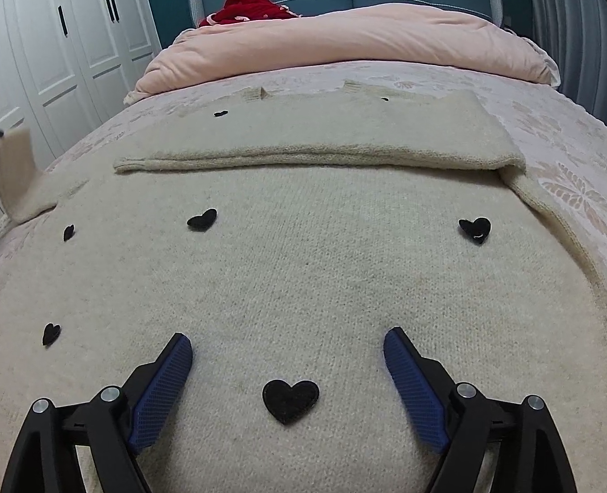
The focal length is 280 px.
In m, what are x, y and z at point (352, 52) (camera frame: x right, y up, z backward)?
(0.156, 0.595, -0.688)

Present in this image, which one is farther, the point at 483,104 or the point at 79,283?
the point at 483,104

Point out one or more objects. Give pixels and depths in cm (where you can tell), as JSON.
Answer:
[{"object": "cream sweater", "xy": [287, 277], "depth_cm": 12.7}, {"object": "patterned bedspread", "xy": [577, 143]}]

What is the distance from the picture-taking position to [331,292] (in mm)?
118

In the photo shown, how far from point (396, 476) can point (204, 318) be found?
0.10 metres

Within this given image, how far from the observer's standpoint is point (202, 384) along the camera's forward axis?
0.09 m

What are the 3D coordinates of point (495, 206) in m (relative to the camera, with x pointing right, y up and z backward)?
(0.125, 0.028, -0.148)

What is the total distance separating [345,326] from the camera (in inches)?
4.14

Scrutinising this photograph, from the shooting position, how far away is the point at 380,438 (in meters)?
0.07

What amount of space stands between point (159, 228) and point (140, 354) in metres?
0.10

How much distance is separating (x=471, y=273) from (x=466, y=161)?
0.10 meters

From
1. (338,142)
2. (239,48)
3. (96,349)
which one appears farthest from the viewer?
(239,48)

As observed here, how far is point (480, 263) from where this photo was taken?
0.12 m

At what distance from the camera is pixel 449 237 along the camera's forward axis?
0.14 metres

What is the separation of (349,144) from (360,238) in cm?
9.3

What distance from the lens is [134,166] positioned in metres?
0.26

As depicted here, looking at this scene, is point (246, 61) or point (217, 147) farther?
point (246, 61)

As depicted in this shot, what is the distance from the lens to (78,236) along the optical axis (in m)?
0.19
